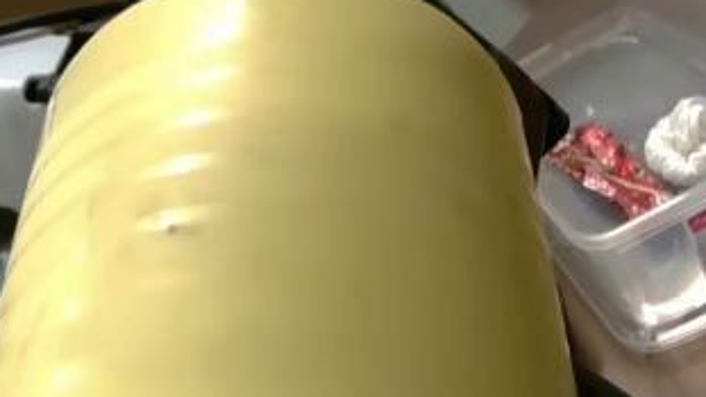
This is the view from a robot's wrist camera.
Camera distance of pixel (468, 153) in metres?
approx. 0.086 meters

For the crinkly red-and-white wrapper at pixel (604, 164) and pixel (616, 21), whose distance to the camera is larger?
pixel (616, 21)

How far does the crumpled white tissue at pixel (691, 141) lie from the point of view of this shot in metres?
approx. 0.482 meters

